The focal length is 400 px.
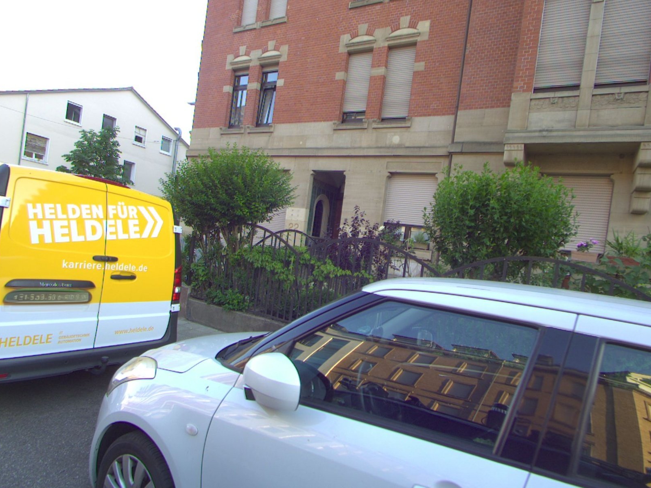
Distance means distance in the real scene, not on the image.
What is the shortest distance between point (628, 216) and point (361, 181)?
6491 mm

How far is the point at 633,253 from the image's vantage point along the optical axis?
7560mm

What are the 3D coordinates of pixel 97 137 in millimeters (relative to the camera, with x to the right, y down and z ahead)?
(-15262, -6861, 26985)

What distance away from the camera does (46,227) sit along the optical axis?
3.03m

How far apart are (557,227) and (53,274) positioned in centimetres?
483

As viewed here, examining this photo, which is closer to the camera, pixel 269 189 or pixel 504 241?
pixel 504 241

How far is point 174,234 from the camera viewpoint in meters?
4.03

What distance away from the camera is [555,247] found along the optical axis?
4.45m

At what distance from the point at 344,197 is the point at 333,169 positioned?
2.38m

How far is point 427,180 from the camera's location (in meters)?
11.3

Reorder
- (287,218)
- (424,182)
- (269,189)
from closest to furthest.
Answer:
(269,189)
(424,182)
(287,218)

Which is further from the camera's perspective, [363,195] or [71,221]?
[363,195]

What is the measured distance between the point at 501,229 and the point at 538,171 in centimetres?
76

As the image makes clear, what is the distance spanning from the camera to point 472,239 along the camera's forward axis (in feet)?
16.2

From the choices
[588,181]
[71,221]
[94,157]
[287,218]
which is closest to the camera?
[71,221]

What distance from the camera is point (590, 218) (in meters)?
8.96

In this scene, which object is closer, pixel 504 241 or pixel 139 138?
pixel 504 241

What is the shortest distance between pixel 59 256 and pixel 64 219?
11.5 inches

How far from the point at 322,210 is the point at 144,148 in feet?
84.5

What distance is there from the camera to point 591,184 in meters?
9.08

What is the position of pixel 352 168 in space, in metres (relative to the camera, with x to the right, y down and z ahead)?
(0.82, -2.18, 12.22)

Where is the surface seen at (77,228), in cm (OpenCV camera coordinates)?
(-199, -12, 321)

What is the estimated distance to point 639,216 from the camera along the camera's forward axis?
8.39m
